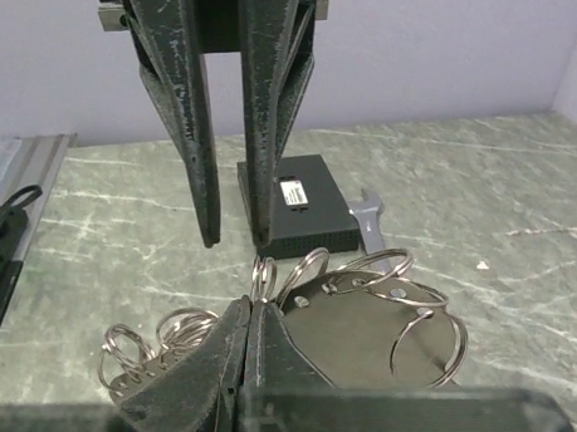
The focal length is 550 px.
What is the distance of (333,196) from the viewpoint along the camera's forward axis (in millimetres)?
572

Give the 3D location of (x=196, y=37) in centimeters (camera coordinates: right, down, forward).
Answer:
(-2.4, -4.7, 14.4)

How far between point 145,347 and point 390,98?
0.527 meters

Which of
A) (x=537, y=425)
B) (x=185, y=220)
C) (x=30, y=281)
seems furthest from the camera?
(x=185, y=220)

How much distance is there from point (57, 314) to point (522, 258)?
1.408 ft

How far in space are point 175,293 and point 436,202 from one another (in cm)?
30.5

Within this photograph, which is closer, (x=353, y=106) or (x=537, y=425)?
(x=537, y=425)

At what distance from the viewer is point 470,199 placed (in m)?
0.615

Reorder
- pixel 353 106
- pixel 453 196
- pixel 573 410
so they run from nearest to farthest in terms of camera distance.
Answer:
pixel 573 410, pixel 453 196, pixel 353 106

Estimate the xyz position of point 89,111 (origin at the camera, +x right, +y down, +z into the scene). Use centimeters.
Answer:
(-26.6, -13.9, 73.0)

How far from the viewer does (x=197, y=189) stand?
5.93 inches

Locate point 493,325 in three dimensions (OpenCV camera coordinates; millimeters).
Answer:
(169, 91, 449)

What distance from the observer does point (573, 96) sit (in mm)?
798

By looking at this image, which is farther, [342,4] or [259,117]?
[342,4]

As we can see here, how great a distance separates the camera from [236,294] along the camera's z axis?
48.1cm

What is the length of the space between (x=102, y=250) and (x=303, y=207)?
8.05 inches

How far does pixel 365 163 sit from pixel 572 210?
237 millimetres

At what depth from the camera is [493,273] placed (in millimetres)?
506

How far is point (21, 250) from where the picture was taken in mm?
535

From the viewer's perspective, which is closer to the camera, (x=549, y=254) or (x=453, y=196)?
(x=549, y=254)

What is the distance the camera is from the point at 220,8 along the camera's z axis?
18.4cm

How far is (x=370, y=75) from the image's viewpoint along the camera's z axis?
0.767 metres

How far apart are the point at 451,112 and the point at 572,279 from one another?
1.275 ft
